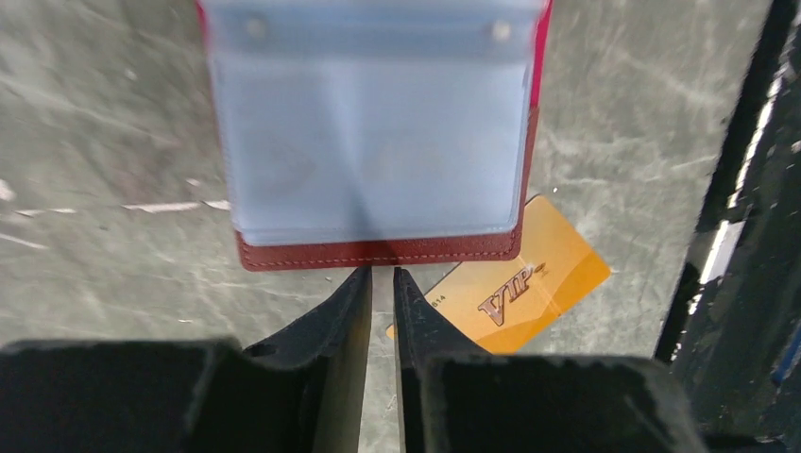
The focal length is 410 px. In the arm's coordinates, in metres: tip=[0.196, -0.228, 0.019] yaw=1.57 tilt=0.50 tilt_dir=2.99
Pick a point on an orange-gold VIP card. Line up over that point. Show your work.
Orange-gold VIP card: at (515, 288)
Where the gripper would land: (382, 270)
Error right in the image: about 0.056 m
Error up in the image: about -0.014 m
Image right, in the arm's axes = (cos(yaw), sin(yaw)) = (cos(1.57), sin(1.57)) = (0.001, 1.000)
Image up, in the arm's axes = (-sin(yaw), cos(yaw)) = (-1.000, 0.001)
Move = error right * image right + error up * image up = 0.056 * (0.001, 1.000) + (-0.014) * (-1.000, 0.001) = (0.014, 0.056) m
Target = tip + move = (0.196, -0.228) + (0.014, 0.056) = (0.210, -0.172) m
Distance to move = sqrt(0.014^2 + 0.056^2) = 0.058 m
Lined up already (within 0.02 m)? 0.058 >= 0.02, so no
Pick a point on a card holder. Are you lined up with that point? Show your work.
Card holder: at (378, 252)
Where the gripper would land: (382, 270)
Error right in the image: about -0.002 m
Error up in the image: about 0.008 m
Image right, in the arm's axes = (cos(yaw), sin(yaw)) = (cos(1.57), sin(1.57)) = (0.001, 1.000)
Image up, in the arm's axes = (-sin(yaw), cos(yaw)) = (-1.000, 0.001)
Move = error right * image right + error up * image up = -0.002 * (0.001, 1.000) + 0.008 * (-1.000, 0.001) = (-0.008, -0.002) m
Target = tip + move = (0.196, -0.228) + (-0.008, -0.002) = (0.188, -0.230) m
Distance to move = sqrt((-0.008)^2 + (-0.002)^2) = 0.008 m
Lined up (within 0.02 m)? 0.008 < 0.02, so yes
